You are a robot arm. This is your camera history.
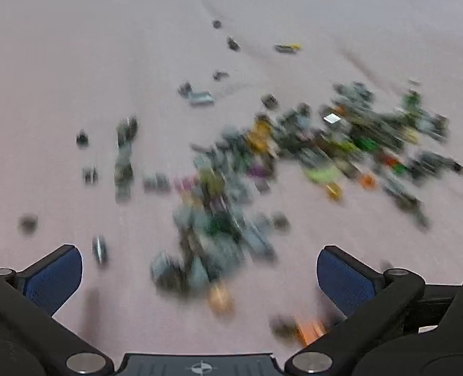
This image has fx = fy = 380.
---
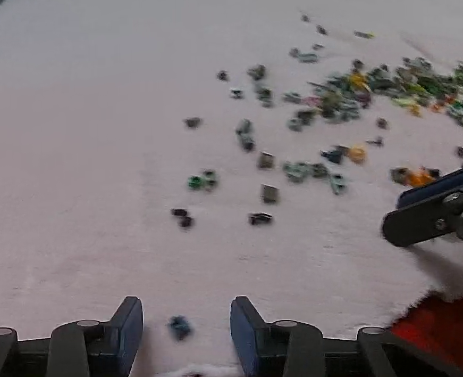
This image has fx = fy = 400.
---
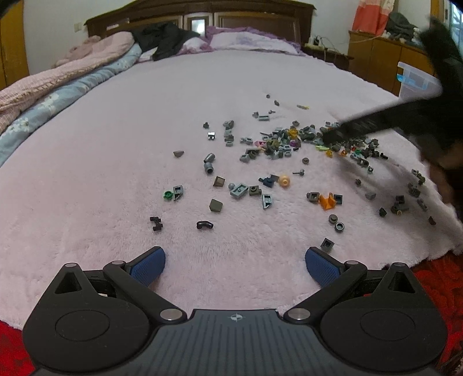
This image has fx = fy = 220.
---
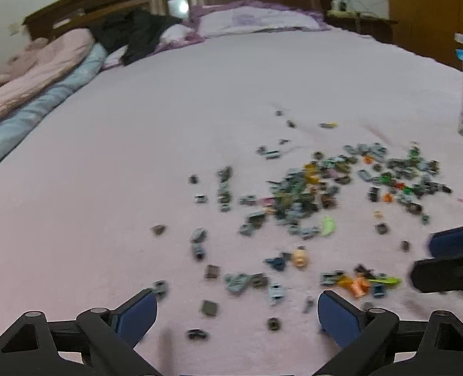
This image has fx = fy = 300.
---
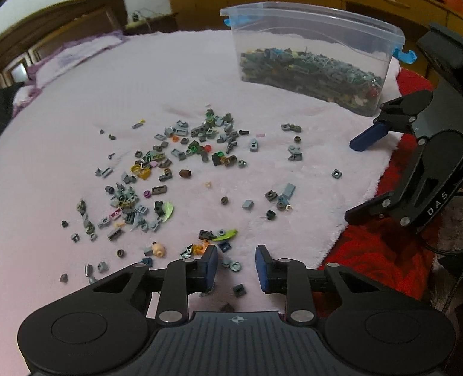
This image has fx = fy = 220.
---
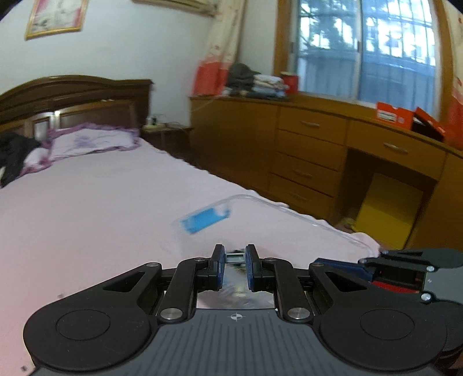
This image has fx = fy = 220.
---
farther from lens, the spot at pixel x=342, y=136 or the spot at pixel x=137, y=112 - The spot at pixel x=137, y=112
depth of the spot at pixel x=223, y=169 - 1992 millimeters
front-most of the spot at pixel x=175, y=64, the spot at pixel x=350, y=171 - The spot at pixel x=350, y=171
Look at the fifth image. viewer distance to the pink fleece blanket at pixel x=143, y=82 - 446 millimeters
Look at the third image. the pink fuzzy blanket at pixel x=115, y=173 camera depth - 211 millimeters
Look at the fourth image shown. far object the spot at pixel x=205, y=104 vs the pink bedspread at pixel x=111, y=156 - The spot at pixel x=205, y=104
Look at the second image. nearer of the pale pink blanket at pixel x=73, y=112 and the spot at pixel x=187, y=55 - The pale pink blanket at pixel x=73, y=112
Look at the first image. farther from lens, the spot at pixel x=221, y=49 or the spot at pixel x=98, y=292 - The spot at pixel x=221, y=49
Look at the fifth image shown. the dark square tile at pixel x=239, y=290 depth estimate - 153 millimeters
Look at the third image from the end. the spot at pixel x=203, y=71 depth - 732 millimeters
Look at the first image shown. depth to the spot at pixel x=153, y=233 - 193 millimeters
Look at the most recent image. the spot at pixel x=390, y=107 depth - 908 millimeters
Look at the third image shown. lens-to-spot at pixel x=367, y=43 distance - 1420 millimeters
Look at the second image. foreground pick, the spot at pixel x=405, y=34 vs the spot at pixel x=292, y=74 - The spot at pixel x=292, y=74
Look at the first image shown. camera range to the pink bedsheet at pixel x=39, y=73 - 297 millimeters
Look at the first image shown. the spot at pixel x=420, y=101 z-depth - 267 millimeters
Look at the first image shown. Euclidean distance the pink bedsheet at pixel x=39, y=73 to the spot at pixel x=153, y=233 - 207 millimeters
